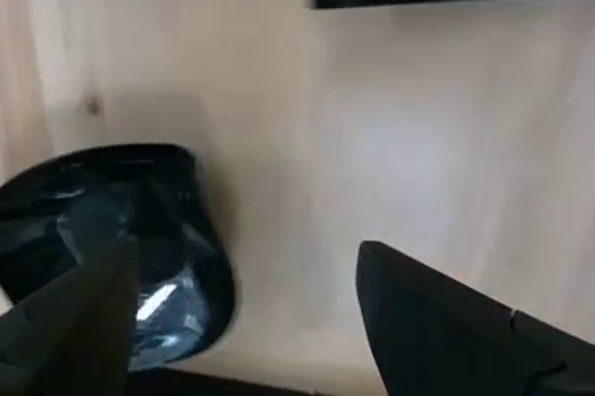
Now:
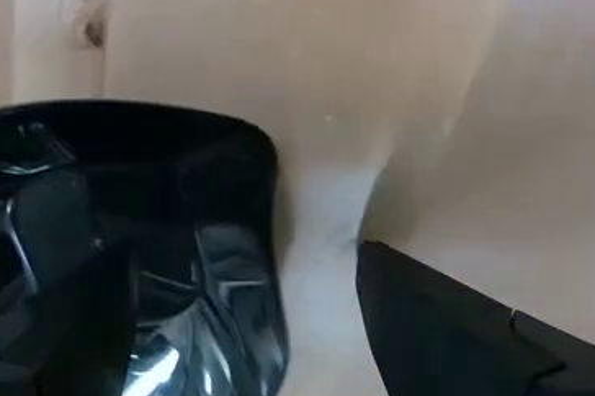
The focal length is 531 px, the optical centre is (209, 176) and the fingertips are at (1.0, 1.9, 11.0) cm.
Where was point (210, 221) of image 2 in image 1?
[181, 208]
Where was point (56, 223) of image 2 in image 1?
[92, 224]
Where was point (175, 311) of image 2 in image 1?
[170, 275]
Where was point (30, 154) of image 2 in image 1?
[69, 184]
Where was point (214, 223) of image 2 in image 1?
[184, 208]
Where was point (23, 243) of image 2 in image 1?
[75, 240]
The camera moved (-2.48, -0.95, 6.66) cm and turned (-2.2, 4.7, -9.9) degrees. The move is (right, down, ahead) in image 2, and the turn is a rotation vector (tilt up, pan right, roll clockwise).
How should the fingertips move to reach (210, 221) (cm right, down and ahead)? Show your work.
In image 1: (181, 208)
Lens distortion: small
With the camera's turn undone = (181, 208) rotated by (2.2, -4.7, 9.9) degrees = (134, 179)
Disparity in x = 134 - 210 = -76 px
Pixels from centre = 134 - 209 = -75 px
Depth = (focal length * move right - pixels from centre * move ahead) / disparity = (531 * (-2.48) - (-75) * 6.66) / (-76) = (-1316.88 - (-499.5)) / (-76) = -817.38 / (-76) = 10.8 cm
Right of the camera = (x - centre x) * depth / focal length = (210 - 209) * 10.8 / 531 = 0.0 cm
Down from the camera = (y - centre y) * depth / focal length = (221 - 176) * 10.8 / 531 = 0.9 cm
From the fingertips = (right, down, depth) - fingertips = (0.0, 0.9, 10.8) - (1.0, 1.9, 11.0) = (-1.0, -1.0, -0.2) cm
Would closing now pinch that exact spot? yes
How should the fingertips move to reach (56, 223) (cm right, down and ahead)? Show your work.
In image 1: (92, 224)
Lens distortion: small
With the camera's turn undone = (92, 224) rotated by (2.2, -4.7, 9.9) degrees = (41, 179)
Disparity in y = 179 - 223 = -44 px
Pixels from centre = 179 - 176 = 3 px
Depth = (focal length * move down - pixels from centre * move ahead) / disparity = (531 * (-0.95) - 3 * 6.66) / (-44) = (-504.45 - 19.98) / (-44) = -524.43 / (-44) = 11.9 cm
Right of the camera = (x - centre x) * depth / focal length = (56 - 209) * 11.9 / 531 = -3.4 cm
Down from the camera = (y - centre y) * depth / focal length = (223 - 176) * 11.9 / 531 = 1.1 cm
From the fingertips = (right, down, depth) - fingertips = (-3.4, 1.1, 11.9) - (1.0, 1.9, 11.0) = (-4.4, -0.8, 0.9) cm
Would closing now pinch that exact spot? maybe
